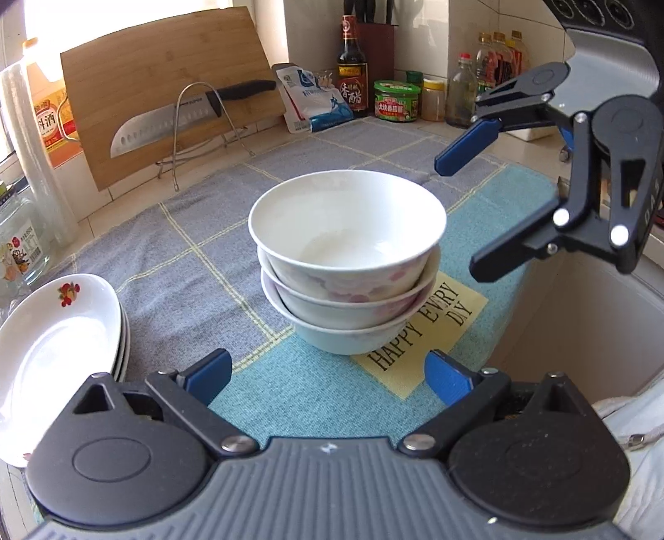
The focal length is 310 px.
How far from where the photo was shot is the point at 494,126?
6.56 inches

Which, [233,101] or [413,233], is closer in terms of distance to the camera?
[413,233]

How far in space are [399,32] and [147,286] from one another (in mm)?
752

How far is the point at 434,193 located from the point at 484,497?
36.7 cm

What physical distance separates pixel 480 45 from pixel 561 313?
2.204ft

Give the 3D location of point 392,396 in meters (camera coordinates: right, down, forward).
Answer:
(0.040, 0.074, 0.183)

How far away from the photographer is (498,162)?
1.427 feet

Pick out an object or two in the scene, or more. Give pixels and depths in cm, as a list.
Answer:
- cutting board (166, 95): 36.2 cm
- knife (182, 116): 38.3 cm

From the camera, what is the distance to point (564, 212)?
3.55 inches

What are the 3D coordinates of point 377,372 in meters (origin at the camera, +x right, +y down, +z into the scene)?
(0.032, 0.062, 0.197)

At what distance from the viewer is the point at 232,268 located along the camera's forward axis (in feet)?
0.910

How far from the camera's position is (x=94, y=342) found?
0.200 meters

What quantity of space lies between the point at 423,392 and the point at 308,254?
11.8 cm

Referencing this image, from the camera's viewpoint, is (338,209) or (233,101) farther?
(233,101)

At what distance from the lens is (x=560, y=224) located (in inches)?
3.55

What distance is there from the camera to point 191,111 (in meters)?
0.390

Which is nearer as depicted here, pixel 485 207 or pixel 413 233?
pixel 413 233

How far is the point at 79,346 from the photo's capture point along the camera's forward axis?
7.73 inches
